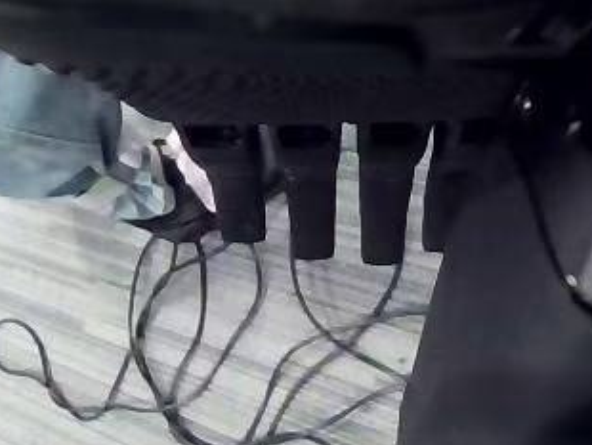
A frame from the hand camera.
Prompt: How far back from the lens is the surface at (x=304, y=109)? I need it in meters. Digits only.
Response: 0.079

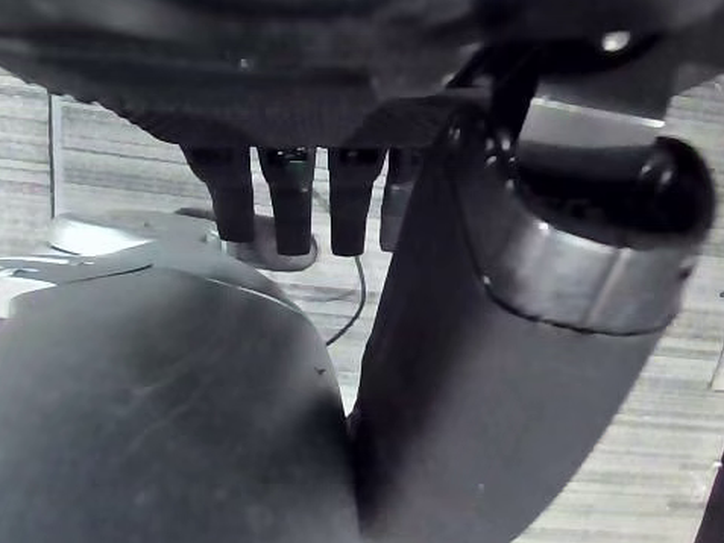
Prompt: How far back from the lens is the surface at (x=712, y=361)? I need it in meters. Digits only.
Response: 0.755

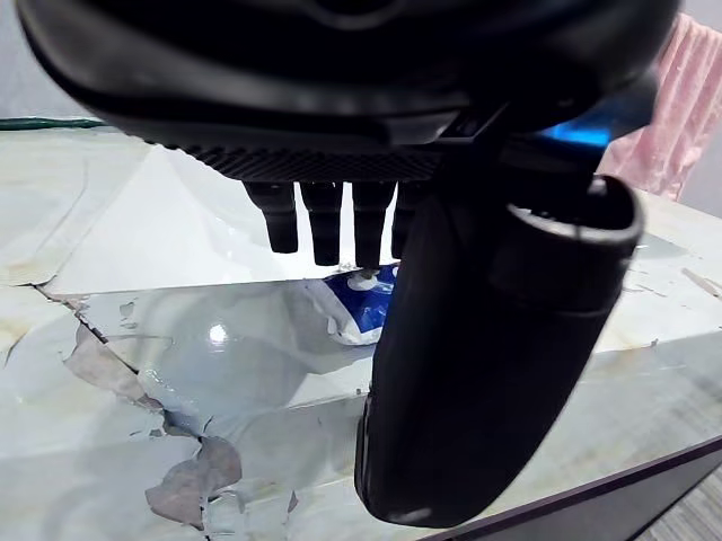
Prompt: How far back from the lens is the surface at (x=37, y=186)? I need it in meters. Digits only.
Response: 0.276

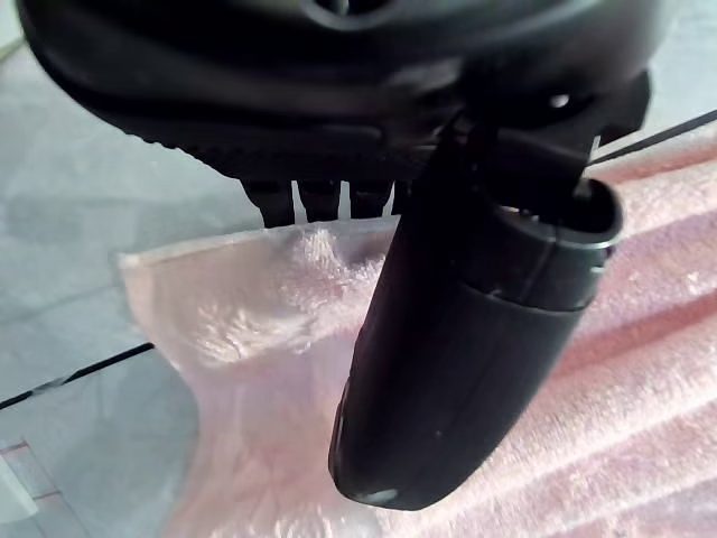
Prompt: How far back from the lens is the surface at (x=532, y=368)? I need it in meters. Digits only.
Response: 0.056

